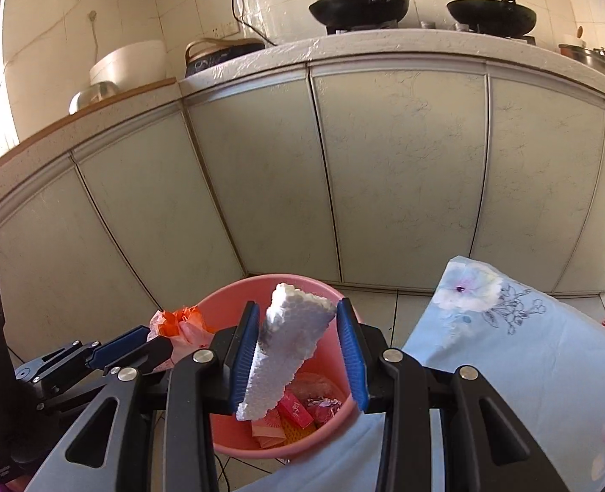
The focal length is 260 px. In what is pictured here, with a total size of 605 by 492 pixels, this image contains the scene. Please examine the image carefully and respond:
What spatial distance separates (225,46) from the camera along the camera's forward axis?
0.615 metres

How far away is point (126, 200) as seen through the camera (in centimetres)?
49.9

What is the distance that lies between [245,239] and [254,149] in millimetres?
337

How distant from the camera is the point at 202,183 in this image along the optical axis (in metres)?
0.742

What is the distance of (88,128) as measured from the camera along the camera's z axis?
35.8 centimetres

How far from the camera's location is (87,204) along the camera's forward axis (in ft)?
1.316

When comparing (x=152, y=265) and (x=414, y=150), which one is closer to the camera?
(x=414, y=150)

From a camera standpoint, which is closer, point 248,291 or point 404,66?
point 248,291

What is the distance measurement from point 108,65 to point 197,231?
0.680 meters

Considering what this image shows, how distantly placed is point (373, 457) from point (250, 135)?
685mm

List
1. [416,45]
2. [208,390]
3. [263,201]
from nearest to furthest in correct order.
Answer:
[208,390] < [416,45] < [263,201]

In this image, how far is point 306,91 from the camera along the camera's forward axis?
513 mm

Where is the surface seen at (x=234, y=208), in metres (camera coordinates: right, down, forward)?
(-0.216, -0.118, 0.809)

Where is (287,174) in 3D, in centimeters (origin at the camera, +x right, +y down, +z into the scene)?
(-4.1, -18.8, 67.3)

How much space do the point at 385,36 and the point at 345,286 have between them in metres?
0.741

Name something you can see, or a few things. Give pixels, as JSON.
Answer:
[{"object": "blue flowered cloth", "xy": [529, 362]}]

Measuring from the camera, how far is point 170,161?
61.2 cm

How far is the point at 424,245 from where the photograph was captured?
668 millimetres
